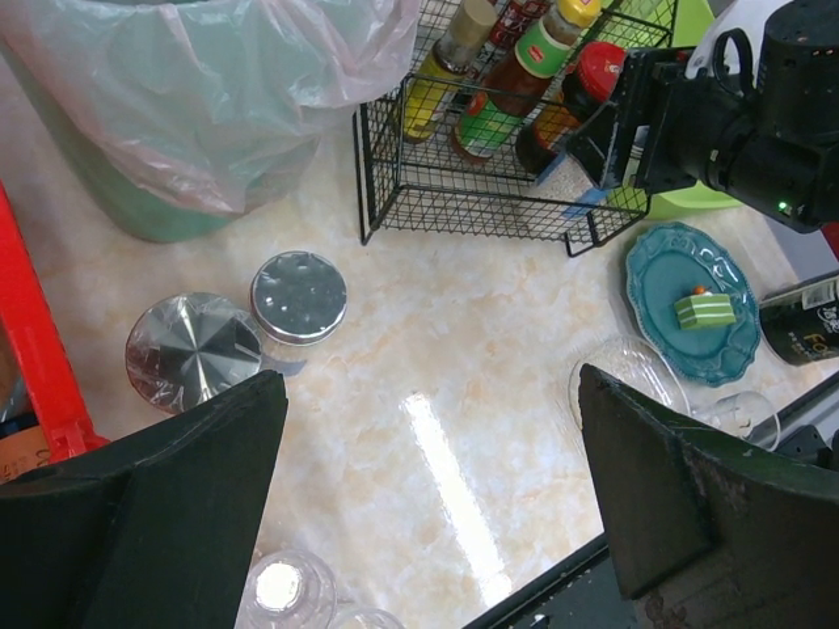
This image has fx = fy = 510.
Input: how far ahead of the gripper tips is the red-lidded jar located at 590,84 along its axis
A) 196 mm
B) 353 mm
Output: B
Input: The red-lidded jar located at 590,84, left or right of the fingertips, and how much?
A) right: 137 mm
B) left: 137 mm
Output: A
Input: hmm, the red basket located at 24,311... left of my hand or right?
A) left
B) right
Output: A
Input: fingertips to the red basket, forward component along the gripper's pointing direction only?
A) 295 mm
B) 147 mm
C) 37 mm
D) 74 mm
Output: C
